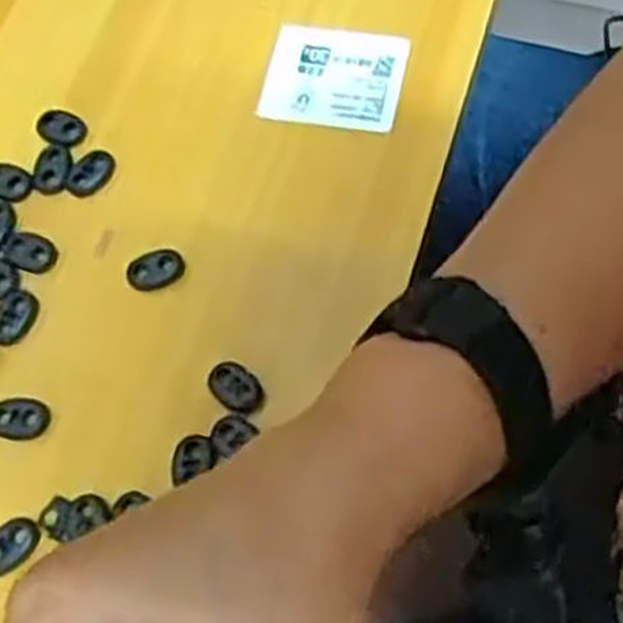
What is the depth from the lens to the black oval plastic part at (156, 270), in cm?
41.2
